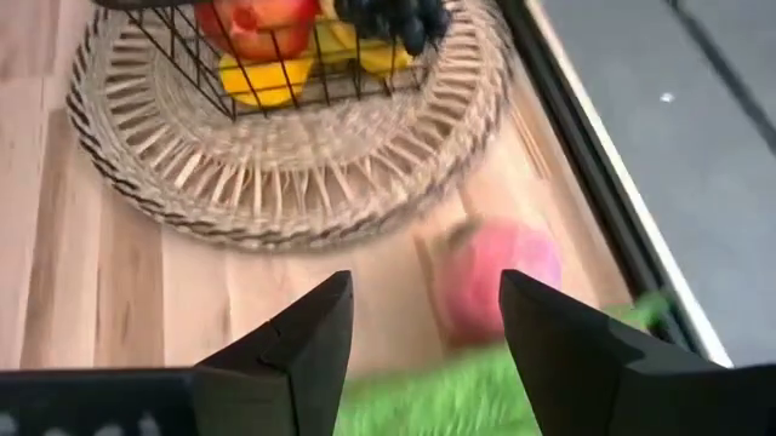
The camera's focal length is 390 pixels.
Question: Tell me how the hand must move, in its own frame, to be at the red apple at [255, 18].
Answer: 9.1 centimeters to the left; 8.4 centimeters up; 15.4 centimeters forward

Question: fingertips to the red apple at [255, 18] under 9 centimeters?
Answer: no

